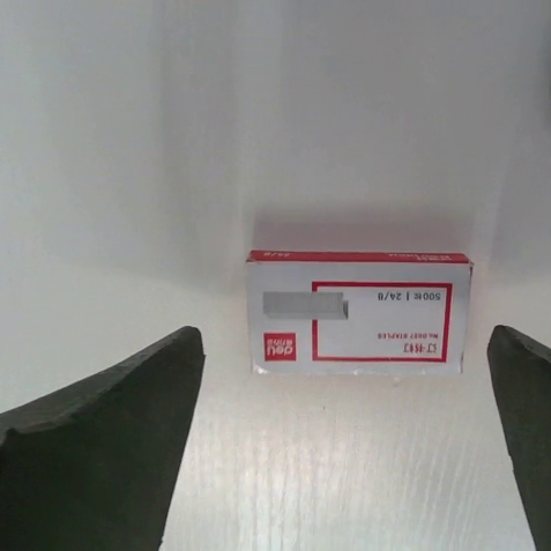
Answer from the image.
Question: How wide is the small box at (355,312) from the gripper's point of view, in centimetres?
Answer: 3.9 centimetres.

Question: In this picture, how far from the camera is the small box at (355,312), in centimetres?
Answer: 15.4 centimetres.

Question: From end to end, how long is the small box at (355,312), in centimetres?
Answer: 6.8 centimetres.

